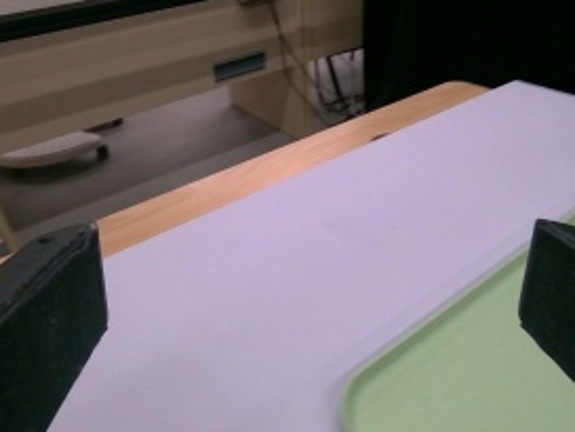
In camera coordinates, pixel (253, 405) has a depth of 27.9 centimeters.
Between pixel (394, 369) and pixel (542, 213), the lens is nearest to pixel (394, 369).
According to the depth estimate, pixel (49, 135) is 123.9 centimeters from the camera.
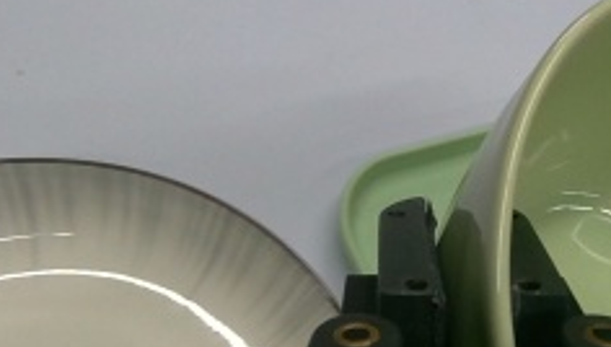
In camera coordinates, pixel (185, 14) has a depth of 27.0 centimeters.
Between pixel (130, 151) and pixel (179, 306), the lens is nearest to pixel (179, 306).
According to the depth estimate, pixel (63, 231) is 18.5 centimeters from the camera.
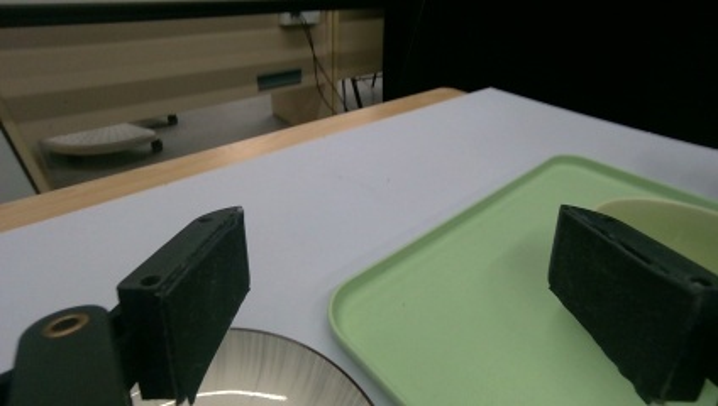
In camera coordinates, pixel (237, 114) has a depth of 204.5 centimeters.
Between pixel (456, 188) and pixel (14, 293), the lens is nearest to pixel (14, 293).
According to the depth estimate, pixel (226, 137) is 177.2 centimeters from the camera.
